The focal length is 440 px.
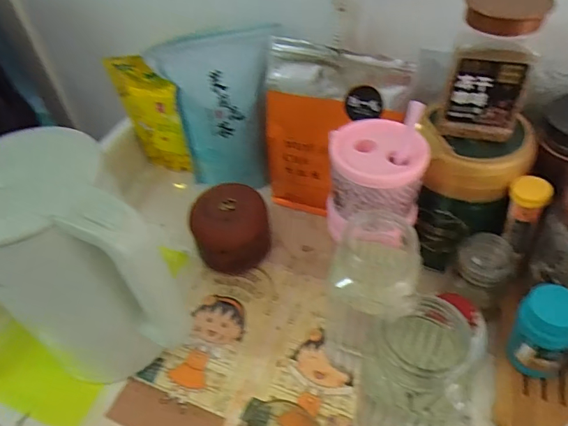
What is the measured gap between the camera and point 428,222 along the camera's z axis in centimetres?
52.2

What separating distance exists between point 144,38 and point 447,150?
2.732ft

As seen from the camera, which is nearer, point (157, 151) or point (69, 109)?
point (157, 151)

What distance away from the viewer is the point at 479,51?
0.39m

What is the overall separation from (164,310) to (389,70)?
13.41 inches

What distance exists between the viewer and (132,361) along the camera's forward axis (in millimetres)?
483

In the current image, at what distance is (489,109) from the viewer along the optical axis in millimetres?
429

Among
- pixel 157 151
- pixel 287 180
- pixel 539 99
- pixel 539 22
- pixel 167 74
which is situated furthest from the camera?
pixel 157 151

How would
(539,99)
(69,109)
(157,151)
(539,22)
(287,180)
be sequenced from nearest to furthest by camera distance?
(539,22), (539,99), (287,180), (157,151), (69,109)

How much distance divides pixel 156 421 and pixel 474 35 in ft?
1.62

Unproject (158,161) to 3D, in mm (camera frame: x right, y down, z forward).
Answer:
(-210, -86, 729)

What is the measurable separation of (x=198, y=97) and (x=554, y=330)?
0.47 metres

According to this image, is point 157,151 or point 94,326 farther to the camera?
point 157,151

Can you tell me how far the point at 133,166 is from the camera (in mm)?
712

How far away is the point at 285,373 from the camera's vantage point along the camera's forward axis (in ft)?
1.60

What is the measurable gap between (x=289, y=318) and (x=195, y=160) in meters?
0.28

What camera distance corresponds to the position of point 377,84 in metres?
0.49

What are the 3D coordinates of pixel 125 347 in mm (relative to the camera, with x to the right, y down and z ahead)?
(-170, 144, 468)

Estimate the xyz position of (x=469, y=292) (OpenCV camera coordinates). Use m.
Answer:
(0.211, 0.090, 0.497)

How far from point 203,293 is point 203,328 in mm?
58

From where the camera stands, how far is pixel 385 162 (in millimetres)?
388

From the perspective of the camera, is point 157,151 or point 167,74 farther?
point 157,151

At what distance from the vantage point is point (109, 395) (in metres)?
0.48
